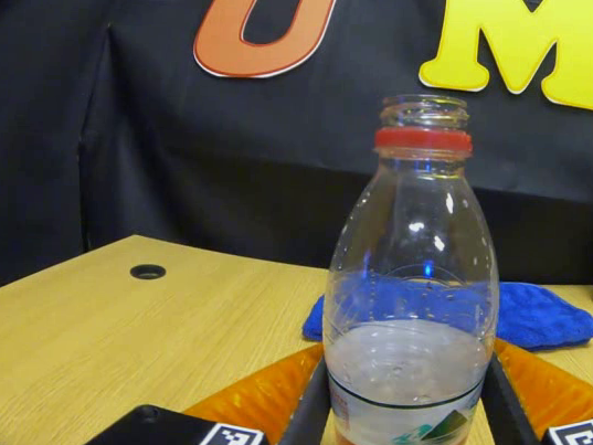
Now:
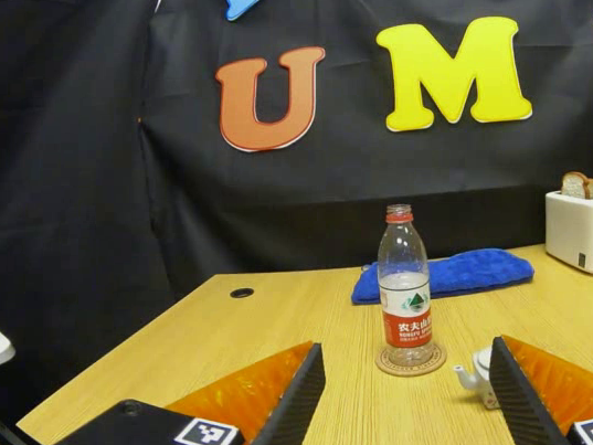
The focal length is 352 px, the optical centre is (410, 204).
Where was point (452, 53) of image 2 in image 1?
[531, 6]
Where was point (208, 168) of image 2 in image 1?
[162, 90]
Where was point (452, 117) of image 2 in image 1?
[514, 85]
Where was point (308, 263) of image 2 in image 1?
[256, 249]
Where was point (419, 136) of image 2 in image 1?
[462, 100]
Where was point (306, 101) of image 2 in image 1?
[315, 24]
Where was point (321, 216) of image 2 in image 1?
[290, 186]
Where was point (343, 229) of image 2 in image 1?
[319, 208]
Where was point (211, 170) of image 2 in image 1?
[164, 93]
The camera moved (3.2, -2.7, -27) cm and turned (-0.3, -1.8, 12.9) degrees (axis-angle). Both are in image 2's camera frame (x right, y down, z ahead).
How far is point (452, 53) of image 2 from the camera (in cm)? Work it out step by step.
In image 1: (531, 6)
Lens distortion: too large to triangulate
Estimated depth: about 76.7 cm
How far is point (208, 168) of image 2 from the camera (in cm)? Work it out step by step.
In image 1: (162, 90)
Lens distortion: too large to triangulate
Estimated depth: about 78.6 cm
